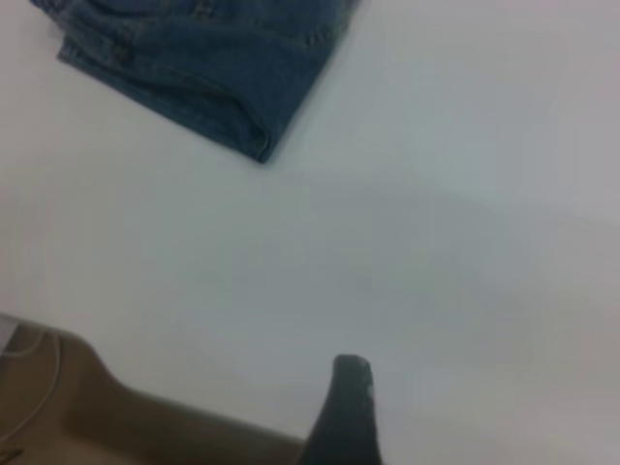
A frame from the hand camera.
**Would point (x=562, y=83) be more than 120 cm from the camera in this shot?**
No

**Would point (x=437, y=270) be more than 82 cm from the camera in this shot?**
No

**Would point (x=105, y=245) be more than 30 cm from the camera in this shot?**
Yes

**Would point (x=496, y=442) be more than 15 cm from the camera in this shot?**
Yes

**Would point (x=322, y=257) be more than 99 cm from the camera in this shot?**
No

